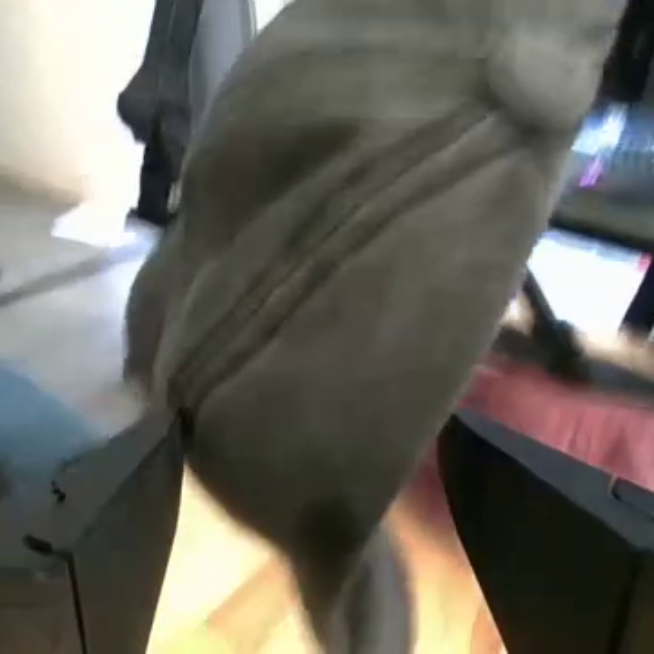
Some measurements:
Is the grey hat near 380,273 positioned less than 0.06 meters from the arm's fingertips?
yep
